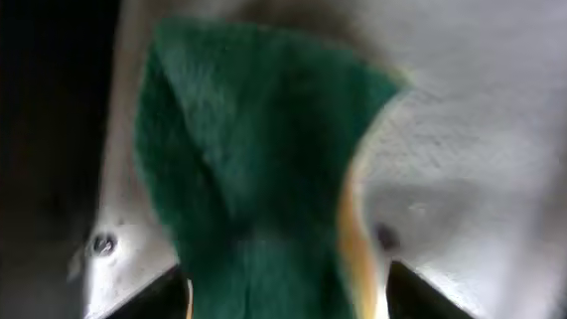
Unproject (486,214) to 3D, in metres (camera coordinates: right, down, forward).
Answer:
(0.074, 0.020, 0.115)

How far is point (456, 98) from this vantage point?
107 mm

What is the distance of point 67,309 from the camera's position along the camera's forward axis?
127 millimetres

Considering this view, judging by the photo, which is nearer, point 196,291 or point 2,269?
point 196,291

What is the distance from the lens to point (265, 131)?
84 mm

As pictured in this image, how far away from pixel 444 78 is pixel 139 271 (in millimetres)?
130

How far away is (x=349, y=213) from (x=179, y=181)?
56 millimetres

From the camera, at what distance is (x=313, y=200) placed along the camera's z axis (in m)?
0.09

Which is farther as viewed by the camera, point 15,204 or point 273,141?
point 15,204

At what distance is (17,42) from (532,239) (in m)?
0.19

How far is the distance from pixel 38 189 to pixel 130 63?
2.32 inches

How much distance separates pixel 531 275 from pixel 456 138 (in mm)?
63

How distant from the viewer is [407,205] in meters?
0.12

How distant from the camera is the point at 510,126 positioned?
0.355ft

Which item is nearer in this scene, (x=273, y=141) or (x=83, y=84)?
(x=273, y=141)

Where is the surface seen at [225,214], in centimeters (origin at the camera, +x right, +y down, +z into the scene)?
(-1.6, 1.5, 9.0)

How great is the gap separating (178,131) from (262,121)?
0.02 meters

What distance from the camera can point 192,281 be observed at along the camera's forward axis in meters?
0.09

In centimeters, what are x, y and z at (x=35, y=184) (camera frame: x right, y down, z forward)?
(-9.0, 0.9, 11.8)

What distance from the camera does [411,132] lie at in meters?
0.11

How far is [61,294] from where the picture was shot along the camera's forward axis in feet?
0.41
